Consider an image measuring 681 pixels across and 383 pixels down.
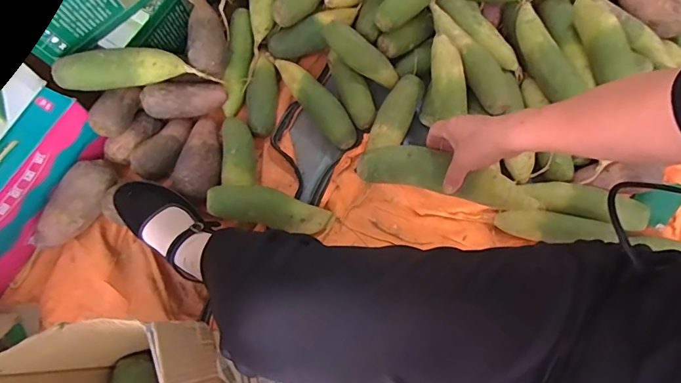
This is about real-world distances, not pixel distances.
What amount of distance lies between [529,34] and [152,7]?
2.193 feet

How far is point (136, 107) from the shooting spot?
2.500ft

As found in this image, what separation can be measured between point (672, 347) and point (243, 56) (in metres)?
0.776

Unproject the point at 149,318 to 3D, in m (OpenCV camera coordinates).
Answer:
(-0.302, 0.200, 0.682)

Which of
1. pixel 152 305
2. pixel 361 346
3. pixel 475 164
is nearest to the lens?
pixel 361 346

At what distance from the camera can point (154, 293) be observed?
709mm

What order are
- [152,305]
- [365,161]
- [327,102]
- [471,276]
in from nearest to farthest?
[471,276] < [365,161] < [152,305] < [327,102]

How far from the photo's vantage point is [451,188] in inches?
21.34

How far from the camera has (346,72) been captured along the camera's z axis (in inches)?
31.73

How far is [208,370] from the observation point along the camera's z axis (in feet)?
1.291

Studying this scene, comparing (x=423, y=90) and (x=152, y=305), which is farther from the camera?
(x=423, y=90)

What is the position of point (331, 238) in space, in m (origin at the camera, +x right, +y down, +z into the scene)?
(-0.015, 0.081, 0.742)

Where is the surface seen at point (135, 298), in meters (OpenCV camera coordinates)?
(-0.333, 0.174, 0.701)

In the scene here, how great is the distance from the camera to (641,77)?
35.5 centimetres

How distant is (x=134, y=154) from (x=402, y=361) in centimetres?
60.9

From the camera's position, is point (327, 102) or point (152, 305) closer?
point (152, 305)

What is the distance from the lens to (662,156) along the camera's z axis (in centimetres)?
35.1

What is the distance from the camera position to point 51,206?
0.691m

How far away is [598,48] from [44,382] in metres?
0.884

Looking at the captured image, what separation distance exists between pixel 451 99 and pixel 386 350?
0.517 meters

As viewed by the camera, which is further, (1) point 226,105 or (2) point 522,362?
(1) point 226,105

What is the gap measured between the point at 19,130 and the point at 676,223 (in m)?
1.081

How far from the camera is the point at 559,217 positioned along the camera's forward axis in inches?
27.36
